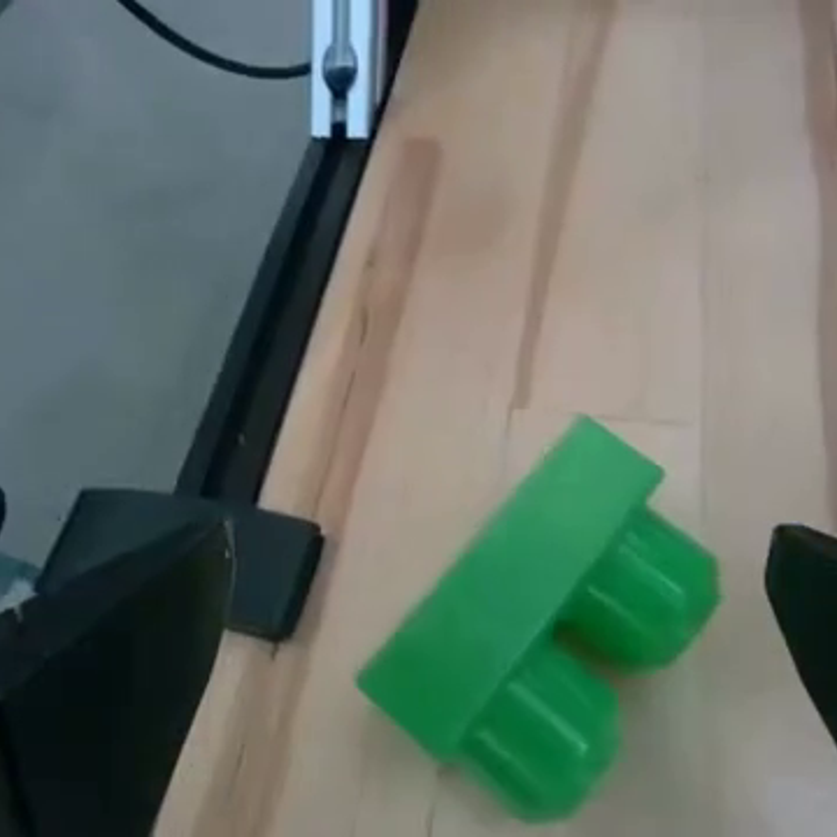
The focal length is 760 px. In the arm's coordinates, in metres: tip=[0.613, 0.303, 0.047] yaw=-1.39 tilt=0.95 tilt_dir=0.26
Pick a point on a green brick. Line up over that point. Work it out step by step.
Green brick: at (542, 617)
Where the gripper would land: (508, 590)
Error right in the image ≈ 0.005 m
Error up in the image ≈ -0.004 m
Image right, in the arm's axes = (cos(yaw), sin(yaw)) = (cos(-1.39), sin(-1.39)) = (0.180, -0.984)
Image up, in the arm's axes = (-sin(yaw), cos(yaw)) = (0.984, 0.180)
Move = error right × image right + error up × image up = 0.005 × (0.180, -0.984) + (-0.004) × (0.984, 0.180) = (-0.003, -0.006) m
Target = tip + move = (0.613, 0.303) + (-0.003, -0.006) = (0.610, 0.297) m
Length of the move = √((-0.003)² + (-0.006)²) = 0.007 m
Lined up to begin with (within 0.02 m)? 0.007 < 0.02, so yes
